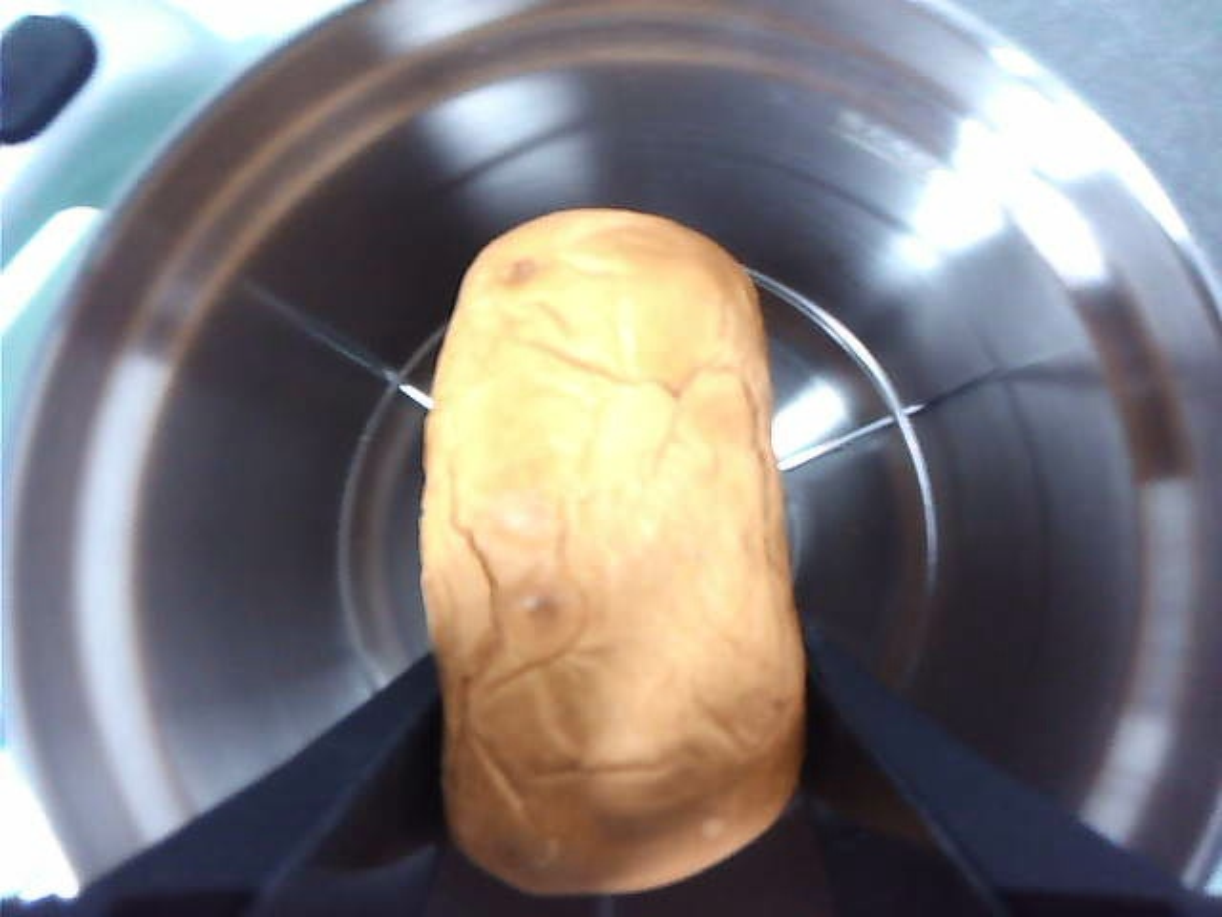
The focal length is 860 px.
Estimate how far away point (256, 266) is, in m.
0.128
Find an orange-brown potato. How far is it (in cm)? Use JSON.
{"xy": [611, 556], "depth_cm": 9.1}
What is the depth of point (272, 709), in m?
0.137
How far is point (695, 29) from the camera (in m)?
0.122
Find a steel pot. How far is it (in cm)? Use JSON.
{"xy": [193, 575], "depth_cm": 13.1}
